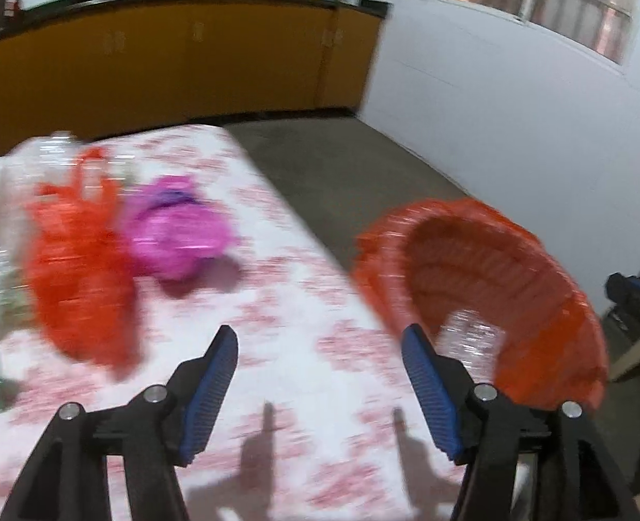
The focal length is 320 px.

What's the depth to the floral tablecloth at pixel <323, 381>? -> 17.9 centimetres or so.
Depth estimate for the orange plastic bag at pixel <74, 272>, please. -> Estimated at 13.5 centimetres.
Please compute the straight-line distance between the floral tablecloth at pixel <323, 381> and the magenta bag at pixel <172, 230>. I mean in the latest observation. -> Roughly 13.6 centimetres in a straight line.
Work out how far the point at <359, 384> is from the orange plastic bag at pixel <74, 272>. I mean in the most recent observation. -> I get 17.7 centimetres.
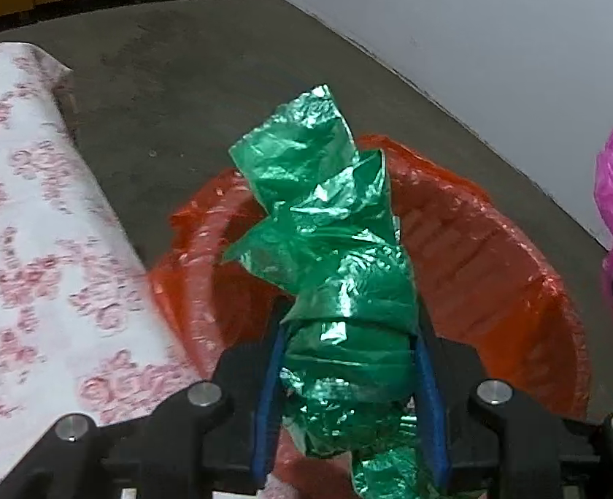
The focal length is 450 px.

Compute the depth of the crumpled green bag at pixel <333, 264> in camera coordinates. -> Approximately 11.0 centimetres.
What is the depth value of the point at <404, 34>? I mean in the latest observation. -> Roughly 153.3 centimetres.
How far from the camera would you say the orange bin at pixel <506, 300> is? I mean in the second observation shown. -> Looks like 35.4 centimetres.
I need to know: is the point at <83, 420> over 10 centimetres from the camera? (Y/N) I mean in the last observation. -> N
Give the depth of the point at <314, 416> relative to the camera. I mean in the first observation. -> Around 16.1 centimetres.
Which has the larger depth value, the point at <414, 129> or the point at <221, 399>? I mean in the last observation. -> The point at <414, 129> is the farther one.
